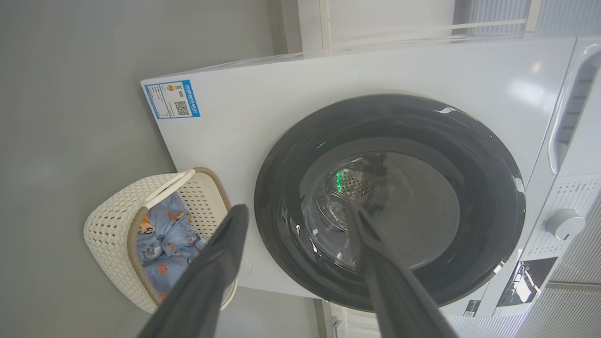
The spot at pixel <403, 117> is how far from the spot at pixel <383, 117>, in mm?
Best guess: 28 mm.
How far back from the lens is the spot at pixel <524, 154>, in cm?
Roughly 34.9 cm from the viewpoint.
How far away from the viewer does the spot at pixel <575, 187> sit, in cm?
Approximately 35.7 cm.
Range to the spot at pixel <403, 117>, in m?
Somewhere near 0.341 m.
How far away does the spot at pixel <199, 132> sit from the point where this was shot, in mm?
Somewhere near 468 mm.
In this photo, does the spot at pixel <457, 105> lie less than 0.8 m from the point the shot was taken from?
Yes
